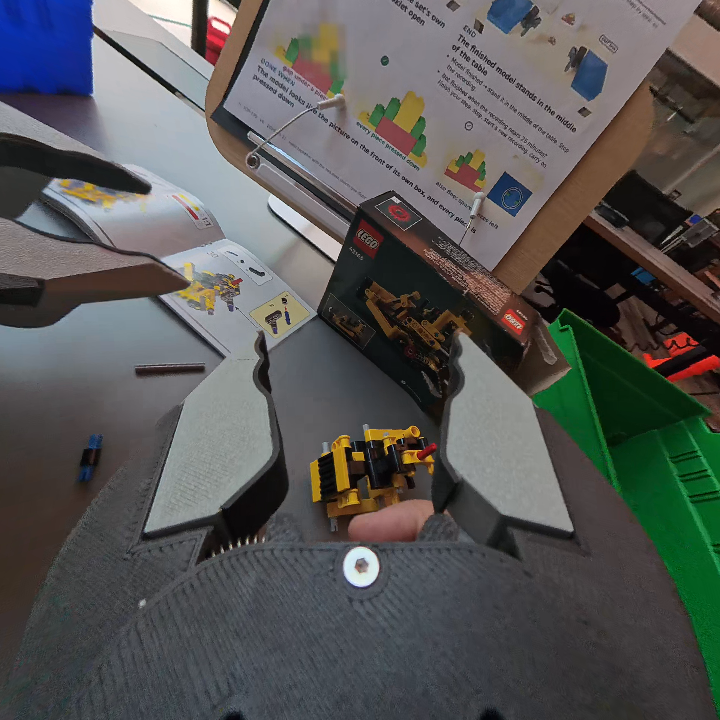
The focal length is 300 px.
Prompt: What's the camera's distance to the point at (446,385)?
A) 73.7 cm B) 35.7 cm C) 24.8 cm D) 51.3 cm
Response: C

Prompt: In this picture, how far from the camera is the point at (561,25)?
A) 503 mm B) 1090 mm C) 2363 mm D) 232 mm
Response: D

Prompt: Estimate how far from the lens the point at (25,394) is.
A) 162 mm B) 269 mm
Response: A

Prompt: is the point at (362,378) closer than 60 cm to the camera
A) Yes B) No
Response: A

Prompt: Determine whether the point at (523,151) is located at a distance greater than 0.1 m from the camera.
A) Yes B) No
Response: A

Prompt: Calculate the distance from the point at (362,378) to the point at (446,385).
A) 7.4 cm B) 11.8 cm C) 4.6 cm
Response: A

